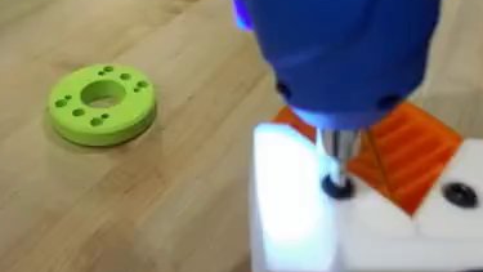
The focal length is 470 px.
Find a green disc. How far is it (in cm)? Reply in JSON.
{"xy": [103, 98], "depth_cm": 41.9}
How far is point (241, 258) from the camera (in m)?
0.310
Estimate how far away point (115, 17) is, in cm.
53.2
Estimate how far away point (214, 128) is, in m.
0.404
